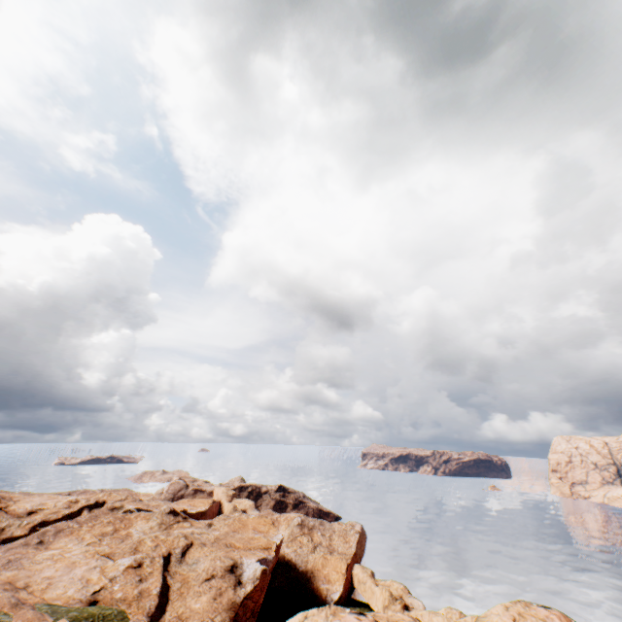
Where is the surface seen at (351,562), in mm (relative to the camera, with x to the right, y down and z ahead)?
(7044, 43874, 54312)

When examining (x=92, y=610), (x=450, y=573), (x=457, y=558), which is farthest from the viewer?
(x=457, y=558)

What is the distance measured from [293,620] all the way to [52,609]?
2174 cm

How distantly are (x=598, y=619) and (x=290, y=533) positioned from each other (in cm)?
5257

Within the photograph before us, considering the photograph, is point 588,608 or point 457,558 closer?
point 588,608

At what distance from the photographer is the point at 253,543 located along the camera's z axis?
46438mm

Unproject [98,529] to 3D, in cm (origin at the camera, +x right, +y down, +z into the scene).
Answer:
(-3388, 3482, 4962)

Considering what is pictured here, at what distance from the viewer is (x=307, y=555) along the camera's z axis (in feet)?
191

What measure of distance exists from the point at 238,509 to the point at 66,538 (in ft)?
134

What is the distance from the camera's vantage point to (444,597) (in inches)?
2148

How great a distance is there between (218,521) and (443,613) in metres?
40.7

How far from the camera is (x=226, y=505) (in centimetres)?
7950

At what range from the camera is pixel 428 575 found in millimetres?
62406

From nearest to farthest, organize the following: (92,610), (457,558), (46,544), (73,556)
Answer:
1. (92,610)
2. (73,556)
3. (46,544)
4. (457,558)

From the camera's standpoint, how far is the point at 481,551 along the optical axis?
76.2 meters

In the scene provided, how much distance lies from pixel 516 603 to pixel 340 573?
2705cm

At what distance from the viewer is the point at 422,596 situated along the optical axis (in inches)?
2153

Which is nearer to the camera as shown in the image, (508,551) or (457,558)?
(457,558)

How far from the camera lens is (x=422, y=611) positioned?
43.3 metres

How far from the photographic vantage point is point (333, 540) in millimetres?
62719

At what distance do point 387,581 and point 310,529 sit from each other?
1953 centimetres

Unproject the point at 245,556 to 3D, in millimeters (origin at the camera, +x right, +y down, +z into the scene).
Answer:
(-8035, 30058, 38094)

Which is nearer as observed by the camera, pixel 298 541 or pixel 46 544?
pixel 46 544
